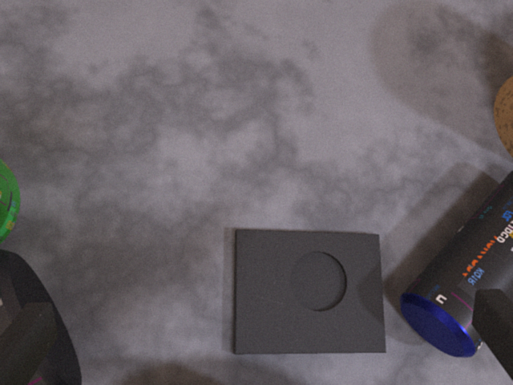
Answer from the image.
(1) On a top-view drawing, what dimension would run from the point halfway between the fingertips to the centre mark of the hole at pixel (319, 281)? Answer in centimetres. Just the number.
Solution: 8
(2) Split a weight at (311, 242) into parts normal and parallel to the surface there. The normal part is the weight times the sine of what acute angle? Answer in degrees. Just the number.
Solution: 90
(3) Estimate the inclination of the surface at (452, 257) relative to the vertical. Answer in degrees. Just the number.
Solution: 27
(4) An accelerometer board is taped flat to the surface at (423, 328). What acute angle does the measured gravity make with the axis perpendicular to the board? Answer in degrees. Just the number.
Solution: 90
